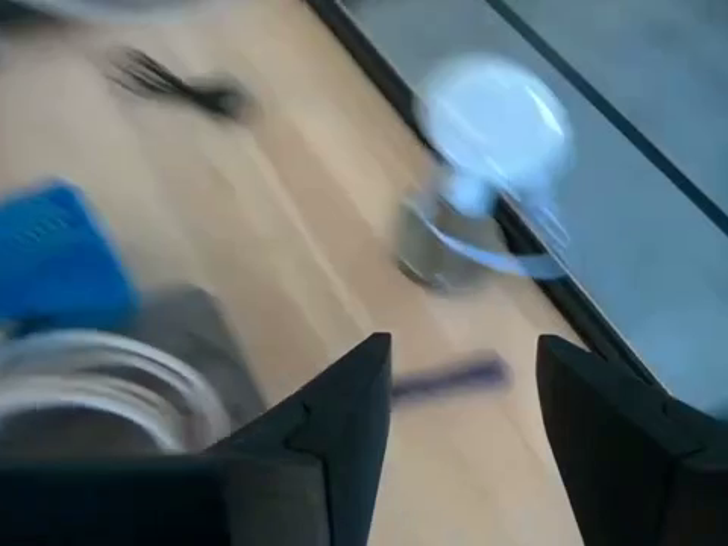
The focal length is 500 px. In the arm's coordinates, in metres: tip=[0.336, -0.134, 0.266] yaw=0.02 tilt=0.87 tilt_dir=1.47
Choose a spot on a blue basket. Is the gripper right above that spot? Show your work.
Blue basket: pixel (32, 267)
Going straight down, the gripper lands at: (384, 483)
Error right in the picture ≈ -0.279 m
Error up in the picture ≈ 0.148 m
Picture right, in the arm's axes = (cos(yaw), sin(yaw)) = (cos(0.02), sin(0.02)) = (1.000, 0.020)
Picture up, in the arm's axes = (-sin(yaw), cos(yaw)) = (-0.020, 1.000)
Move = error right × picture right + error up × picture up = -0.279 × (1.000, 0.020) + 0.148 × (-0.020, 1.000) = (-0.282, 0.142) m
New position = tip + move = (0.336, -0.134) + (-0.282, 0.142) = (0.054, 0.008) m
Length of the move = √((-0.282)² + 0.142²) = 0.316 m
Lined up (within 0.02 m)? 0.316 ≥ 0.02, so no
